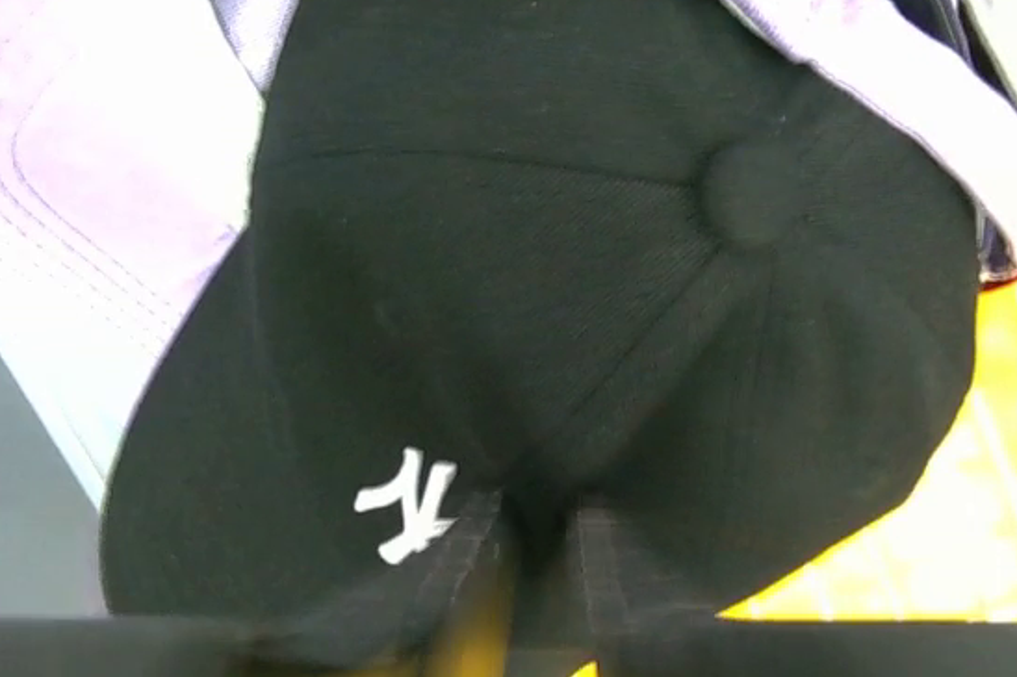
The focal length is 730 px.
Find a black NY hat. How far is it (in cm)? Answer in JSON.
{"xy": [574, 249], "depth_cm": 12.8}
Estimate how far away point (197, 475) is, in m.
0.194
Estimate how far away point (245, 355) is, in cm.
18.2
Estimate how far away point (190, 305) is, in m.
0.193
